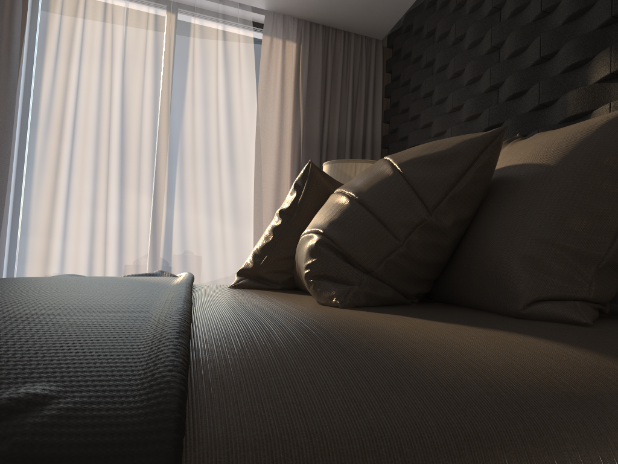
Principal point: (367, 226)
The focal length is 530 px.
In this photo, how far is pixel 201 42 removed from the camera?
368cm

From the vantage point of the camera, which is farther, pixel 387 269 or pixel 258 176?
pixel 258 176

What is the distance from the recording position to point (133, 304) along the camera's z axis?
757 mm

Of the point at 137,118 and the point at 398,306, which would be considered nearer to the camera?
the point at 398,306

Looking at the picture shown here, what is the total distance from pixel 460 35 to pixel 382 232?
2.16m

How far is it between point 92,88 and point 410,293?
9.87ft

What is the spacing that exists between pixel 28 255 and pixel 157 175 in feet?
2.88

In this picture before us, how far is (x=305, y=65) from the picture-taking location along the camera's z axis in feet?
12.9

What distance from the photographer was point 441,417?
20.7 inches

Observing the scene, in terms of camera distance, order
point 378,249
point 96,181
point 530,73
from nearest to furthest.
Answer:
point 378,249 → point 530,73 → point 96,181

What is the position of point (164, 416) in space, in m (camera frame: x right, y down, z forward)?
(-0.16, 0.15, 0.43)

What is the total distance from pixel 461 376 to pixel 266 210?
130 inches

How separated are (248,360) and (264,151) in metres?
3.33

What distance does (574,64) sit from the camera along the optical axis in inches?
79.0

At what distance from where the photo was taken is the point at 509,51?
8.01ft

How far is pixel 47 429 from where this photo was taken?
399mm

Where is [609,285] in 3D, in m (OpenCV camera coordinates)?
(0.47, 0.11, 1.03)

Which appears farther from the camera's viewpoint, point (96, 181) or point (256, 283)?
point (96, 181)

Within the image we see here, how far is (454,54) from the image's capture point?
120 inches

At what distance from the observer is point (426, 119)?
3.31 m

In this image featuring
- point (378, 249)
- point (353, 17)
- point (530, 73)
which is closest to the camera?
point (378, 249)

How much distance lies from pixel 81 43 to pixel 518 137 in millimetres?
3007

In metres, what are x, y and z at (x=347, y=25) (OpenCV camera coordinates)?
(-0.15, -1.53, 4.03)
